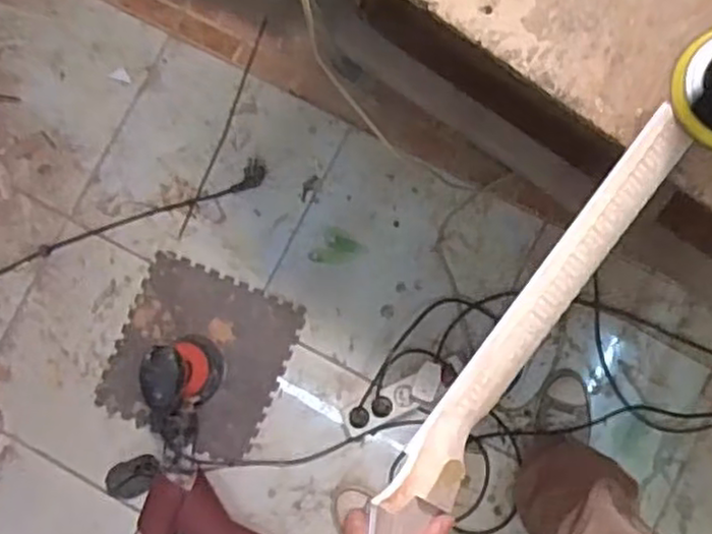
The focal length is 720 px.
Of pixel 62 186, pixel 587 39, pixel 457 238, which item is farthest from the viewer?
pixel 62 186

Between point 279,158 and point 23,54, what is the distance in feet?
1.74

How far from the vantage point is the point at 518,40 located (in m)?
0.58

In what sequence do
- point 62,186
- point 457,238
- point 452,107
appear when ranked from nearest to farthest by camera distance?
point 452,107 < point 457,238 < point 62,186

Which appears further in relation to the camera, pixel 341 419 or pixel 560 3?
pixel 341 419

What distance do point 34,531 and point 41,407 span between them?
0.22 meters

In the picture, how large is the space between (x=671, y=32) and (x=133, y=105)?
107.4 cm

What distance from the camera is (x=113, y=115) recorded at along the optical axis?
1395 mm

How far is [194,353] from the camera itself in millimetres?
1254

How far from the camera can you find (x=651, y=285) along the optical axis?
3.967 feet

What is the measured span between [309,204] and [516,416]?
20.90 inches

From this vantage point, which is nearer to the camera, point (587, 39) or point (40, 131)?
point (587, 39)

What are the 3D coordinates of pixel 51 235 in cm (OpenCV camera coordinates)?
(-56.0, -6.0, 140.6)

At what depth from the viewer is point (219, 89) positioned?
1364 mm

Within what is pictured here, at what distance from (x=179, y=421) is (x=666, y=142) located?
988 mm

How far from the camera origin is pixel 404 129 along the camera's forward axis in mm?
1286

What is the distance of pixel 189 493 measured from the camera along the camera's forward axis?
1232 millimetres

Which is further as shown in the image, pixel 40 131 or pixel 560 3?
pixel 40 131

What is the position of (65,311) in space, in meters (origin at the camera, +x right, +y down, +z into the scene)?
(-0.522, 0.080, 1.377)

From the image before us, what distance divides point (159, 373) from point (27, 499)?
0.40 meters

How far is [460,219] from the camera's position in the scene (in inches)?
50.21

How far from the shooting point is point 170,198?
136.9 cm

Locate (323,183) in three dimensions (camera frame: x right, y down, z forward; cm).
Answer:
(-5.4, -15.3, 132.0)
